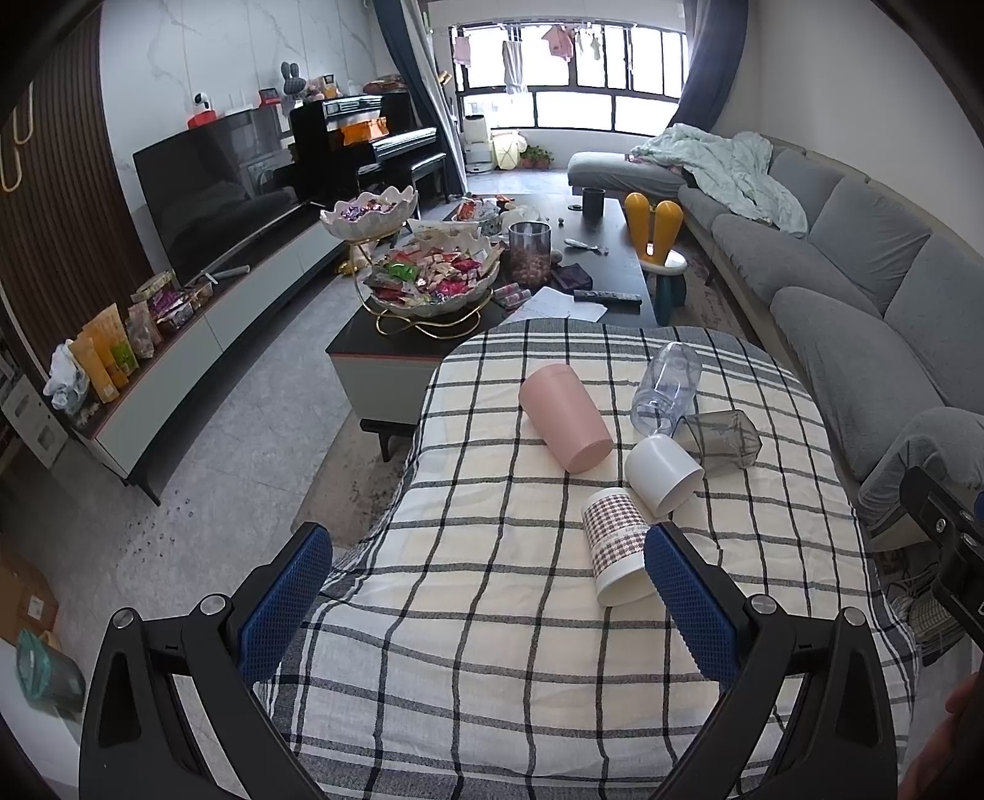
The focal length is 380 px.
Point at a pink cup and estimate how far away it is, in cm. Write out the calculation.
Location: (564, 417)
Edges: (536, 369), (594, 467)
Span in the image = sqrt((594 - 536)**2 + (467 - 369)**2) = 114 px
Real span ~ 12.4 cm
Distance = focal length * real span / span in the image = 380 * 12.4 / 114 = 41.3 cm
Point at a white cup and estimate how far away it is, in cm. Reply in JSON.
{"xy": [663, 474], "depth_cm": 32.8}
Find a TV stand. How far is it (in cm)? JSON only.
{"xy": [203, 333], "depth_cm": 114.7}
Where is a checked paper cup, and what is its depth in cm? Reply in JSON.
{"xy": [615, 545], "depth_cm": 28.4}
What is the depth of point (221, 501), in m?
0.992
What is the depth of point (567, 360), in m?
0.535
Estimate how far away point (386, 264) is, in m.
0.748
